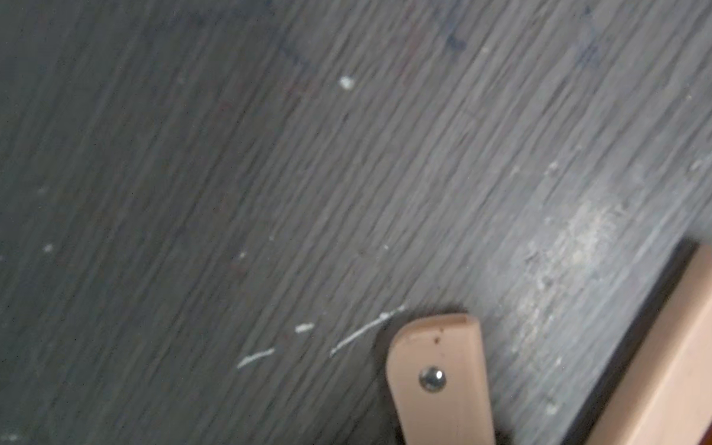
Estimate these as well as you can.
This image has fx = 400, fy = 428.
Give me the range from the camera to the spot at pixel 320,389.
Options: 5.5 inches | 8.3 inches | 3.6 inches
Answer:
3.6 inches
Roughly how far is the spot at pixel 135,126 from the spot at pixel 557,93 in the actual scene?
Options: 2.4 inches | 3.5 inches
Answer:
3.5 inches
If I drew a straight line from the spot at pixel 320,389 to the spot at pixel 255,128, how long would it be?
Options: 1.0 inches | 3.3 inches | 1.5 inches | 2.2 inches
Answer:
2.2 inches
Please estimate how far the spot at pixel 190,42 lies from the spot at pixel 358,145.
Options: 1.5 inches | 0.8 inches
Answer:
1.5 inches
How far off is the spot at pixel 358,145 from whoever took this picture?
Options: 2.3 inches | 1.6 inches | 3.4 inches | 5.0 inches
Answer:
3.4 inches
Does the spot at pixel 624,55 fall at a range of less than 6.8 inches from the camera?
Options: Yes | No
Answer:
Yes
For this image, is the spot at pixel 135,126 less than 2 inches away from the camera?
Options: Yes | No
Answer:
No
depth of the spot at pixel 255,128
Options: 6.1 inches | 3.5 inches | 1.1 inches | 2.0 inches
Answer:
3.5 inches
